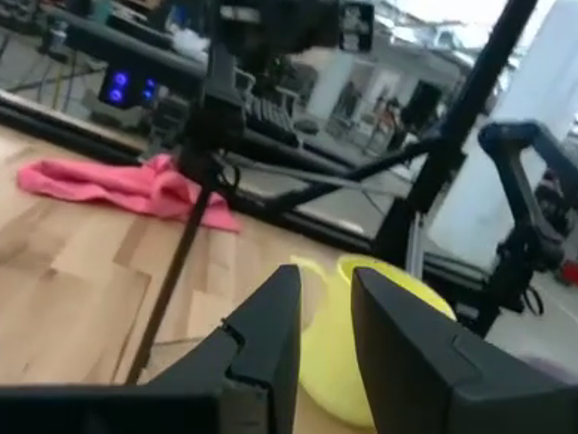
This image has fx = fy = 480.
Query: Which is at less depth: point <67, 367> or point <122, 204>?
Result: Of point <67, 367> and point <122, 204>, the camera is closer to point <67, 367>.
Query: Which is at less depth: point <140, 238> or point <92, 23>?
Result: Of point <140, 238> and point <92, 23>, the camera is closer to point <140, 238>.
Query: Which is at less depth: point <37, 373> or point <275, 382>?
Result: Of point <37, 373> and point <275, 382>, the camera is closer to point <275, 382>.
Query: Where along the depth axis is point <180, 370>, counting from the camera?
Result: The estimated depth of point <180, 370> from the camera is 62 mm.
Query: Measure the straight-line distance from point <67, 367> to point <140, 238>.
Result: Point <140, 238> lies at a distance from point <67, 367> of about 179 mm.
Query: I'm wondering how far point <275, 382> is from point <37, 373>.
Result: Point <37, 373> and point <275, 382> are 265 mm apart.
